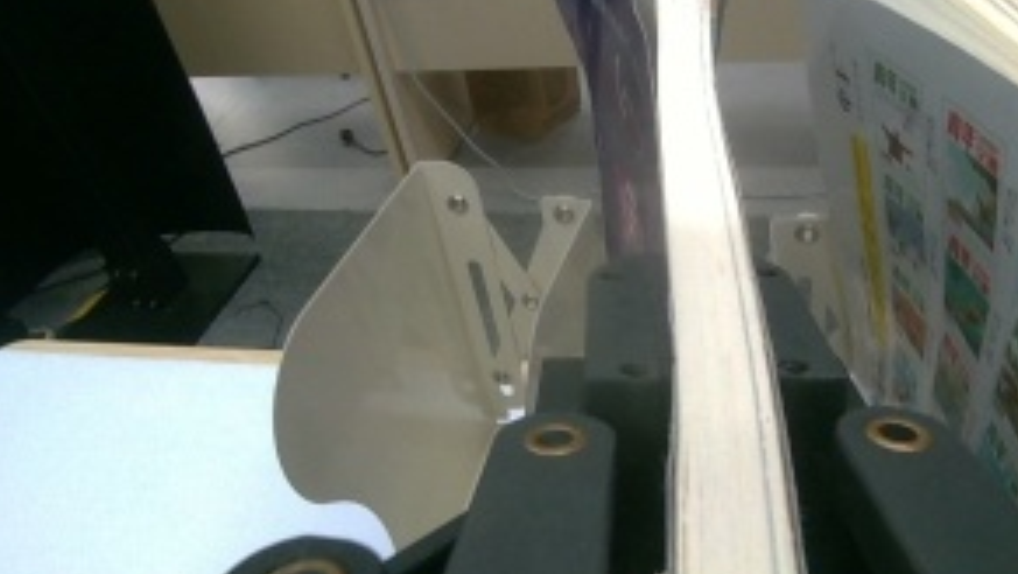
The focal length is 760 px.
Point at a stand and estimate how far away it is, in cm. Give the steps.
Location: (414, 334)
Edges: (339, 499), (488, 221)
Apparent span = sqrt((488 - 339)^2 + (499 - 221)^2) = 315 px
Real span ≈ 13.2 cm
Distance = focal length * real span / apparent span = 760 * 13.2 / 315 = 31.8 cm
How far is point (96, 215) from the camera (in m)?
1.44
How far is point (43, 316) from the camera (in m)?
1.50
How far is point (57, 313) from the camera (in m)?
1.51
